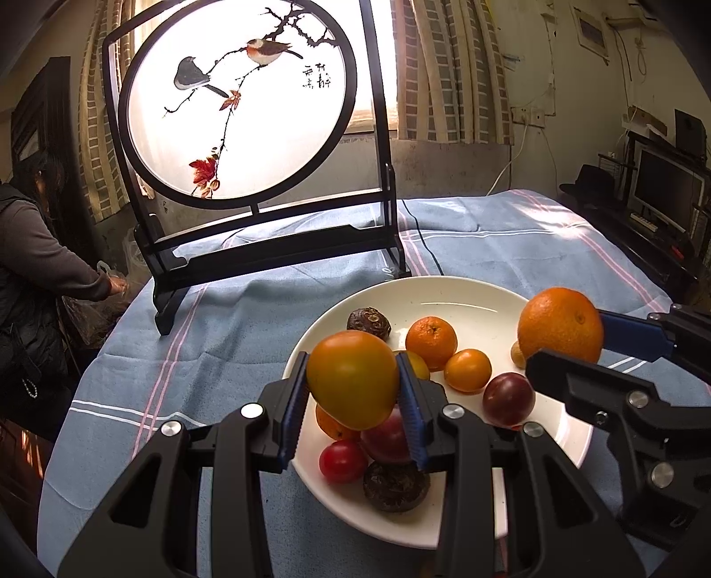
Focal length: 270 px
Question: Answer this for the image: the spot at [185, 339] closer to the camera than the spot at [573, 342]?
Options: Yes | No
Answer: No

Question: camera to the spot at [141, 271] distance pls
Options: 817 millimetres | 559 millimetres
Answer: 817 millimetres

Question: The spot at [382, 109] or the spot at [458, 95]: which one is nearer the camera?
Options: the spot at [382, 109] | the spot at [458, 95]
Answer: the spot at [382, 109]

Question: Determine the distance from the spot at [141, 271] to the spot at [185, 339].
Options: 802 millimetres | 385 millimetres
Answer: 802 millimetres

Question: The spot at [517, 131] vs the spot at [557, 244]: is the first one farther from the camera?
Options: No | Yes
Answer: Yes

